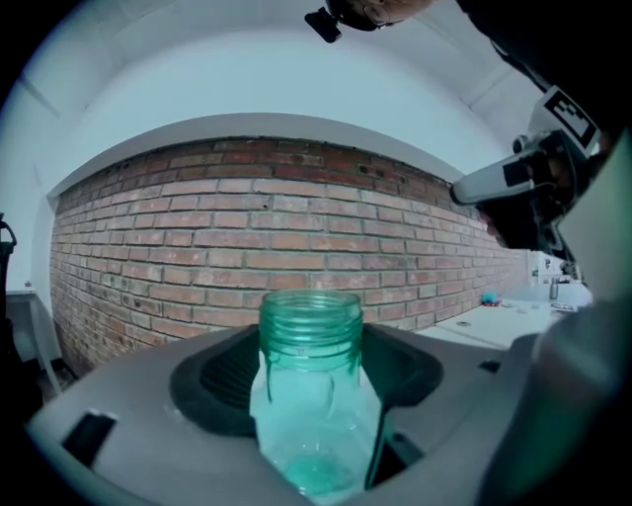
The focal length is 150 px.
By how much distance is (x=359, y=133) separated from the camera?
39.3 cm

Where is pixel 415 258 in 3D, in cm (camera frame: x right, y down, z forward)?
(39.0, 2.2, 51.0)

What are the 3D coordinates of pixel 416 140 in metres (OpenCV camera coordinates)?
(0.375, -0.410, 0.406)

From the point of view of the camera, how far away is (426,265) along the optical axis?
0.518m

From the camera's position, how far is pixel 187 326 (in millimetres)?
354

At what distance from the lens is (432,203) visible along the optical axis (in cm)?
56.2

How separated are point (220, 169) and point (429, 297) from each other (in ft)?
3.010

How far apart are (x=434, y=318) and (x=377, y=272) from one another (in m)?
0.368

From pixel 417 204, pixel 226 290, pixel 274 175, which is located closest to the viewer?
pixel 226 290

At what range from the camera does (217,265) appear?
15.50 inches

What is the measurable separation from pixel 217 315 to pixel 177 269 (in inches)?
7.70

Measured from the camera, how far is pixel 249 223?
0.422 metres

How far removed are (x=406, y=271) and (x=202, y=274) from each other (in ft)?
2.231

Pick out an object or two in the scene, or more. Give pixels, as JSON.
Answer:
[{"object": "green see-through spray bottle", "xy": [314, 416]}]

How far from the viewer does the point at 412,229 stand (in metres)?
0.522

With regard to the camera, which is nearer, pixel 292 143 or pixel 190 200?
pixel 190 200

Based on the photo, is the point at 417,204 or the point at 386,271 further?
the point at 417,204

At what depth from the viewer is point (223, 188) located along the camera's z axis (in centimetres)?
41.8
